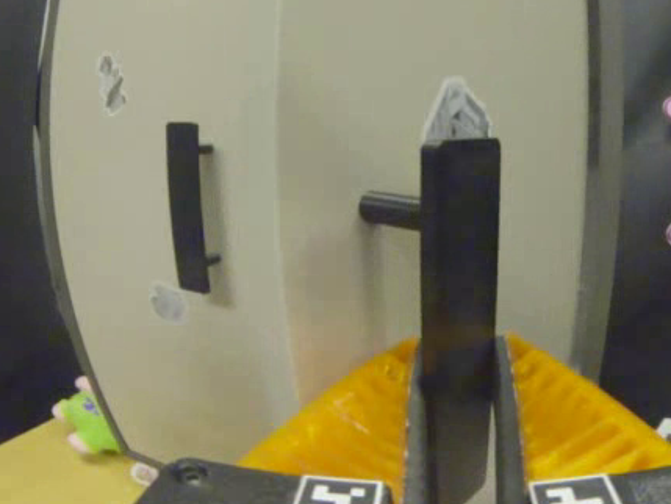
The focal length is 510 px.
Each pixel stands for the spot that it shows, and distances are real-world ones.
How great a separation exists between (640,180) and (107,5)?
0.833 meters

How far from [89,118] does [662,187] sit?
33.43 inches

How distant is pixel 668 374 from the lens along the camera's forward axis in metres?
0.814

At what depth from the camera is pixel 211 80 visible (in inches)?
14.29

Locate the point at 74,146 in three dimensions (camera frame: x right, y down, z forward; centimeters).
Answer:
(-26.2, -9.8, 43.8)

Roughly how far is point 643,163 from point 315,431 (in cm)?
84.0

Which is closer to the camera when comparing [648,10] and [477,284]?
[477,284]

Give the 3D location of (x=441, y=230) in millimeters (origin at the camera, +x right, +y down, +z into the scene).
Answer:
(25, -5, 115)

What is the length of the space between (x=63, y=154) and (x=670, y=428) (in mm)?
885

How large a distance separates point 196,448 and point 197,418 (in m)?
0.062

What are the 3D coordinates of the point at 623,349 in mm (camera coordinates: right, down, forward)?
(527, 239, 834)

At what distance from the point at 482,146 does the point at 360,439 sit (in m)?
0.082

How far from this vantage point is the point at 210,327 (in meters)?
0.442

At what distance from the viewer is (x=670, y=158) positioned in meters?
0.703

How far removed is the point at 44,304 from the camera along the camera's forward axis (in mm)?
1084

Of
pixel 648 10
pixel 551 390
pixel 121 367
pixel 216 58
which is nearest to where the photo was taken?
pixel 551 390

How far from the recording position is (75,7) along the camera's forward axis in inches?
15.62

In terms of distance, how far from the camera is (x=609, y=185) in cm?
28.7

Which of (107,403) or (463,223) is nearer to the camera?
(463,223)

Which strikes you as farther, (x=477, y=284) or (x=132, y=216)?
(x=132, y=216)

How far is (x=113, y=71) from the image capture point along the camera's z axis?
396 mm

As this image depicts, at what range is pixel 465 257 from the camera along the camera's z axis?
0.396ft

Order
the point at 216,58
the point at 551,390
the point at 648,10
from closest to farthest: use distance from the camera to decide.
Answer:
the point at 551,390, the point at 216,58, the point at 648,10
